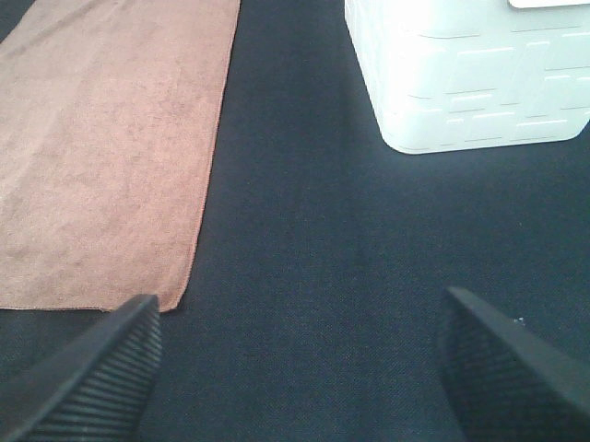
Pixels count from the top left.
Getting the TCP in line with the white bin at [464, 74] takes 0.13 m right and 0.04 m up.
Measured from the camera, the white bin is 0.34 m away.
